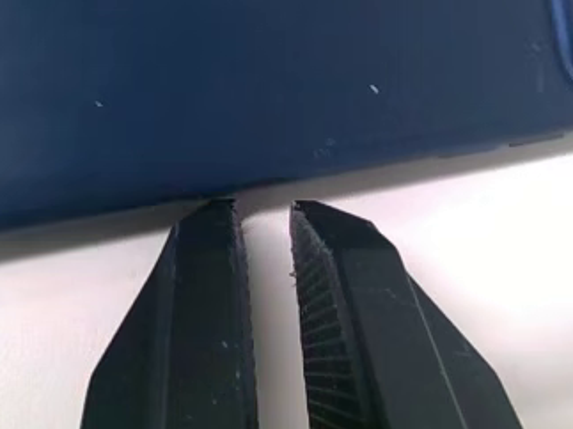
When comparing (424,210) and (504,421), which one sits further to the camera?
(424,210)

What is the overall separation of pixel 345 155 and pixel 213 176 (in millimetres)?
20

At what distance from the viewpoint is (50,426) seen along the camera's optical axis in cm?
9.3

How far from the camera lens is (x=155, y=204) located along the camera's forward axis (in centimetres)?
9.4

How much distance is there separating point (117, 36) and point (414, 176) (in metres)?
0.052

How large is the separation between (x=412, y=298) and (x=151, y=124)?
0.130ft

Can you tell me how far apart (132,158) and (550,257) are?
7.8 centimetres

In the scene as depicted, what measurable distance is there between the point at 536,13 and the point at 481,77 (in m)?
0.015

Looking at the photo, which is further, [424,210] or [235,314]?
[424,210]

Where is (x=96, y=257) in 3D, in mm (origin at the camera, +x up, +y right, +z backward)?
(-6, -26, -94)

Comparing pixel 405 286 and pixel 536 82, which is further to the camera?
pixel 536 82

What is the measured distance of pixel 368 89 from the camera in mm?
103

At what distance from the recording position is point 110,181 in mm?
87

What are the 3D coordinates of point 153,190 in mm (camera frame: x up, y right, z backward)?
(3, -17, -90)

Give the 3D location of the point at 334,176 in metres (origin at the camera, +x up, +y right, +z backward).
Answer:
(0.006, 0.007, -0.107)

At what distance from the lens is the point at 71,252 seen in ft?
0.304

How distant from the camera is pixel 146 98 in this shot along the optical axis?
8.9 cm

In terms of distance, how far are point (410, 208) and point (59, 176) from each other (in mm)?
56

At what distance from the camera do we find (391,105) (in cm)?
10.4

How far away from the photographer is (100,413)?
2.39 inches

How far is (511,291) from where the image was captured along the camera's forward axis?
125mm
